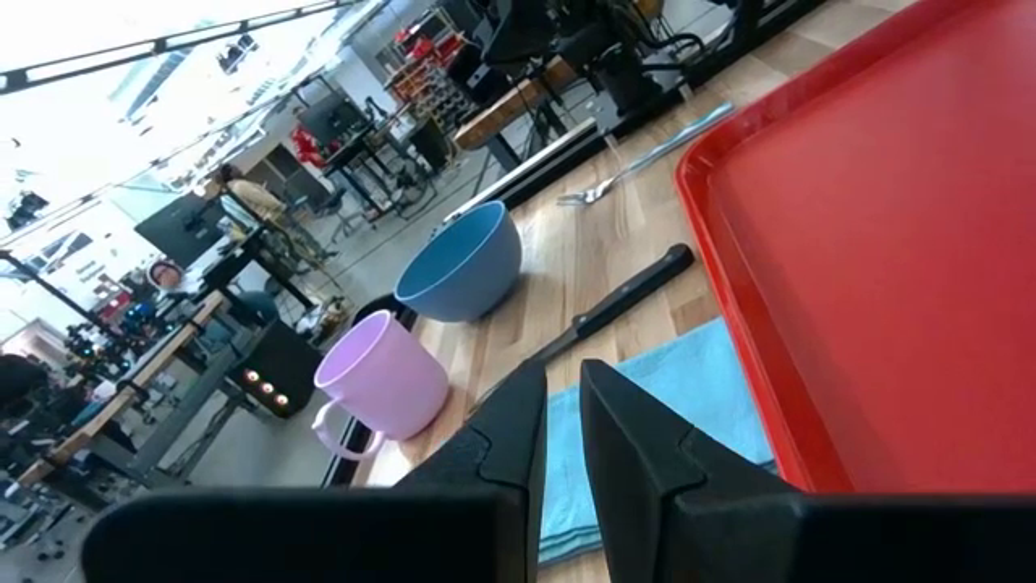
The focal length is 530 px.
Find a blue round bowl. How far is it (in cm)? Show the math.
Position in the image: (458, 277)
Edge pixels: (421, 314), (512, 223)
Size in the image = √((512 − 421)² + (314 − 223)²) = 129 px
Physical size ≈ 12.7 cm
Distance = focal length × physical size ÷ size in the image = 530 × 12.7 ÷ 129 = 52.2 cm
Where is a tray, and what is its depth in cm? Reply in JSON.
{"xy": [858, 187], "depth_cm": 33.0}
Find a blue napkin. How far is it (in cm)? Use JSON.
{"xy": [688, 373], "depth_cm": 30.0}
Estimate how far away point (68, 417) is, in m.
2.995
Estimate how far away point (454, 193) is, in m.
4.752
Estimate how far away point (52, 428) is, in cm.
292.8
